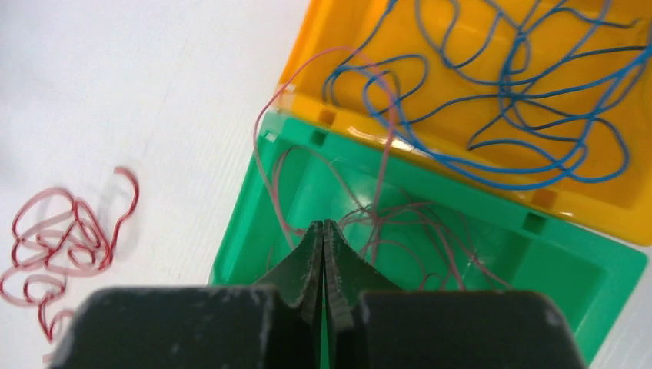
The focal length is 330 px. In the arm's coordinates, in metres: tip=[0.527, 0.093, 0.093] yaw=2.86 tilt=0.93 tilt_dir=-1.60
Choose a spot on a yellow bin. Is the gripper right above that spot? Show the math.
Yellow bin: pixel (607, 205)
Spot straight below the gripper: (359, 216)
Gap right in the picture ≈ 0.104 m
Gap up in the picture ≈ 0.011 m
Picture right, in the arm's axes = (cos(yaw), sin(yaw)) = (cos(2.86), sin(2.86)) = (-0.961, 0.278)
Picture up, in the arm's axes = (-sin(yaw), cos(yaw)) = (-0.278, -0.961)
Move = gap right × picture right + gap up × picture up = 0.104 × (-0.961, 0.278) + 0.011 × (-0.278, -0.961) = (-0.103, 0.018) m
Target = tip + move = (0.527, 0.093) + (-0.103, 0.018) = (0.424, 0.111) m
Distance to move = √((-0.103)² + 0.018²) = 0.105 m
Lined up (within 0.02 m)? 0.105 ≥ 0.02, so no
